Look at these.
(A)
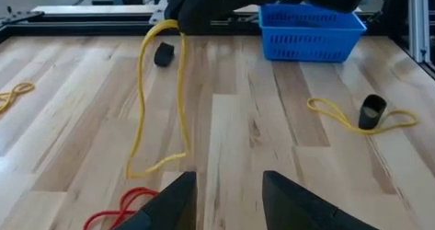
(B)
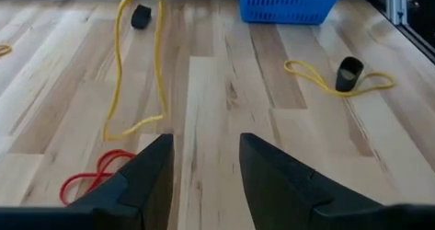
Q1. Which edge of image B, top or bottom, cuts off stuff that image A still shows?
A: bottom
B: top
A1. B

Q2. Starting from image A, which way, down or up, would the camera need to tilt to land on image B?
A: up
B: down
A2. B

